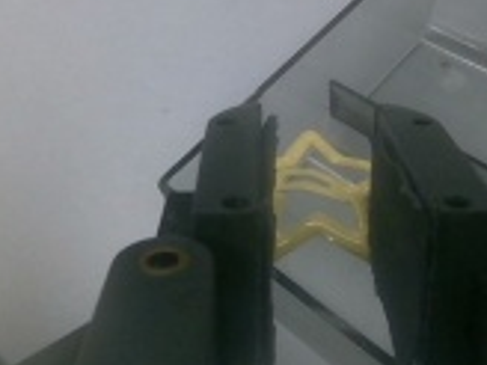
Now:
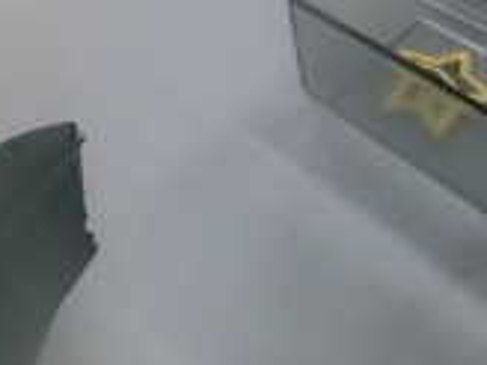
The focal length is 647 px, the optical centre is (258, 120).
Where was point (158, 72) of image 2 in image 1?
[60, 218]
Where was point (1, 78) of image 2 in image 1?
out of view
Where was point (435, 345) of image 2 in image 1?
out of view
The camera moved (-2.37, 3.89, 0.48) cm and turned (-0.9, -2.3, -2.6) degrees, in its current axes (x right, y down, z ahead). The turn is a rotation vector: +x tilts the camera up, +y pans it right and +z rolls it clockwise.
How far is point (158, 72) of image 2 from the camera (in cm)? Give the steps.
Same point in image 1: (60, 218)
Lens distortion: small
With the camera's turn undone = (60, 218) rotated by (0.9, 2.3, 2.6) degrees = (85, 198)
Shift in y = 198 - 72 = 126 px
Pixels from centre = 198 - 120 = 78 px
Depth = (focal length × move down - pixels from centre × move ahead) / shift = (647 × 3.89 - 78 × 0.48) / 126 = (2516.83 - 37.44) / 126 = 2479.39 / 126 = 19.7 cm
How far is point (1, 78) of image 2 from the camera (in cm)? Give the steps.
Same point in image 1: out of view, so can't triangulate
Depth by eye ≈ 20.3 cm
